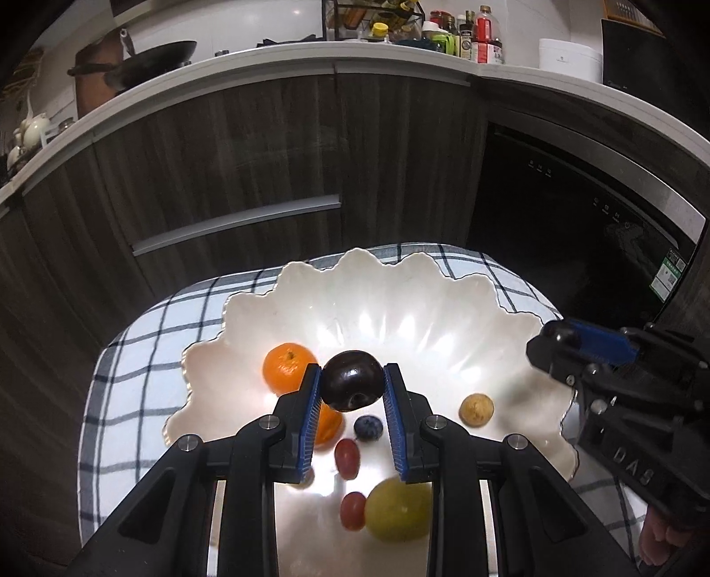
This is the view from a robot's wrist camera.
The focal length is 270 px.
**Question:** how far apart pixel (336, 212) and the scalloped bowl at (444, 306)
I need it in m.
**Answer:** 0.507 m.

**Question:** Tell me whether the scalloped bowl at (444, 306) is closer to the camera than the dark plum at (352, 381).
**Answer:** No.

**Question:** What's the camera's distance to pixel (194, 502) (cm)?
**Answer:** 4.3 cm.

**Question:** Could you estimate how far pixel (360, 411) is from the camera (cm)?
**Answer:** 20.9 cm.

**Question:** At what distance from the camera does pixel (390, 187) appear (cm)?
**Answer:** 66.6 cm.

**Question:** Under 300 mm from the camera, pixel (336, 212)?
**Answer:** No.

